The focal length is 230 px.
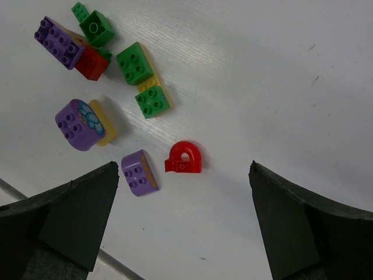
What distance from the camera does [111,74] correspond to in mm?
324

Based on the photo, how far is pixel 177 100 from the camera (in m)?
0.305

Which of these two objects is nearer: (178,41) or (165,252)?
(178,41)

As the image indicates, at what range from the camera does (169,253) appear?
34.1cm

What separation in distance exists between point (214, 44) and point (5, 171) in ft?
1.369

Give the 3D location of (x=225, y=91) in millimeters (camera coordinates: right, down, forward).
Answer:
(43, -60, 288)

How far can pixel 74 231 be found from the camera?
96 mm

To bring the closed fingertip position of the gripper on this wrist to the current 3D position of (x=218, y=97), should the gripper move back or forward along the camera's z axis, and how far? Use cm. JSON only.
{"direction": "forward", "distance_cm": 14.2}

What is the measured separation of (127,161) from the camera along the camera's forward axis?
1.049ft

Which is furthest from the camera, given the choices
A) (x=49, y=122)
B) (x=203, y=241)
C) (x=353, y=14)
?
(x=49, y=122)

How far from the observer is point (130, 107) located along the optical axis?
324mm

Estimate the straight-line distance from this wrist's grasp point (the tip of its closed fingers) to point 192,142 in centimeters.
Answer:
15.9

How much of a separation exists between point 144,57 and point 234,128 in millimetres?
144

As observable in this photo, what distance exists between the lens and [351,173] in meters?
0.264

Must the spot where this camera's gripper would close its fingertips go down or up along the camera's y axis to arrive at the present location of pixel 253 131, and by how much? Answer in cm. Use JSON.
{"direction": "up", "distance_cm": 2.7}

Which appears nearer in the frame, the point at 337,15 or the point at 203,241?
the point at 337,15

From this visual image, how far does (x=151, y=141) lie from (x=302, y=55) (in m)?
0.219

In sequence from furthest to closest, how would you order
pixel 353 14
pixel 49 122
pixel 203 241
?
pixel 49 122 → pixel 203 241 → pixel 353 14

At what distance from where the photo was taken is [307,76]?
0.262 metres

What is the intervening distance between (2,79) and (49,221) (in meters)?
0.416

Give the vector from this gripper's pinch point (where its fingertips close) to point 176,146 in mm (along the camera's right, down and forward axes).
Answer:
(-14, -9, 157)

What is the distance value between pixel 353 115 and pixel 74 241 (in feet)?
0.954

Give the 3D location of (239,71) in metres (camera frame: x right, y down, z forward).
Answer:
(0.059, -0.082, 0.280)

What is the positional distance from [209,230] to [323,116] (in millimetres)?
208

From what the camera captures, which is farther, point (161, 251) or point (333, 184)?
point (161, 251)

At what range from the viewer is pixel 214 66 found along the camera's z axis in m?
0.286

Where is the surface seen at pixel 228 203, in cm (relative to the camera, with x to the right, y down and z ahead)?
(5.1, 8.7, 30.7)
